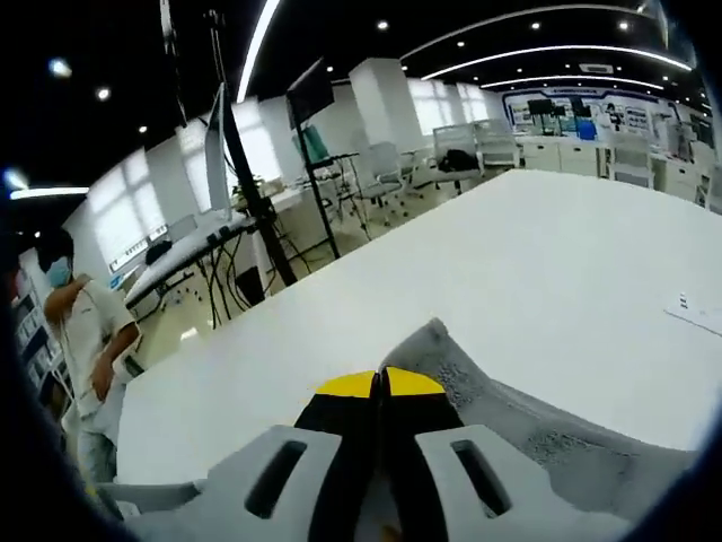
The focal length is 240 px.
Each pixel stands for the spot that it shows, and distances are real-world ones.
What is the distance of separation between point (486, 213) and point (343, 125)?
15.025 feet

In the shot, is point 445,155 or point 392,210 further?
point 392,210

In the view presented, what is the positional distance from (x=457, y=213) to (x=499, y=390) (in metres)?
0.37

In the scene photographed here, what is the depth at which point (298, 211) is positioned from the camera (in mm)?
2625

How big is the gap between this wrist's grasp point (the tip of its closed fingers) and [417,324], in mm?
95

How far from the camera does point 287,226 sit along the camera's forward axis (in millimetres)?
2719

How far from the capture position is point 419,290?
26.4cm

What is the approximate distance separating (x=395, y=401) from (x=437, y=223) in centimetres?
39.0

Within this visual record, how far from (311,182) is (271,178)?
2.85 meters

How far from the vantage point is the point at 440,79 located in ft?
14.21

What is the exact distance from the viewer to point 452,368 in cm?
13.6

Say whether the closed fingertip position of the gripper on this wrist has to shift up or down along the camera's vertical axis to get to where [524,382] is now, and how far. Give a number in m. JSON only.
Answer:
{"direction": "down", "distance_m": 0.029}

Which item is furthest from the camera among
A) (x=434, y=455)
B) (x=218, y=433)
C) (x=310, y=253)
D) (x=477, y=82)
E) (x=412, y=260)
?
(x=477, y=82)

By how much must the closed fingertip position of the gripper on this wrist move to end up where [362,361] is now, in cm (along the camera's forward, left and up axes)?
(6.6, 2.1, -3.0)

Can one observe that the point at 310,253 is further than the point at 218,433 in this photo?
Yes

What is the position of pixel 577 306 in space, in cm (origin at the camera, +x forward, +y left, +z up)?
(16.3, -19.4, -4.2)

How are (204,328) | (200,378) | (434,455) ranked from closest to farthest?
(434,455), (200,378), (204,328)

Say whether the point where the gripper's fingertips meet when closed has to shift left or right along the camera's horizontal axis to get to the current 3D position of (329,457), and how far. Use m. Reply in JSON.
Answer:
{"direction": "left", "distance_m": 0.023}

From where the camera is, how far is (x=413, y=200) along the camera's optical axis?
3.44 m

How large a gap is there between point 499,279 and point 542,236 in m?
0.13

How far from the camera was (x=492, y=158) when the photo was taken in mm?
2126

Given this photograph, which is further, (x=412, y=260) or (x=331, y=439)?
(x=412, y=260)

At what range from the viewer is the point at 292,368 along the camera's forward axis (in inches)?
7.99

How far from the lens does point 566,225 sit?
0.29m

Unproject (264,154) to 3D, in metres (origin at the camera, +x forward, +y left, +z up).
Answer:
(3.616, 1.938, 1.931)

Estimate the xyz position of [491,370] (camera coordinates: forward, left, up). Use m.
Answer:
(0.149, -0.087, -0.080)

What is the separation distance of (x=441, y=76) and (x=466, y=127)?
148.89 inches
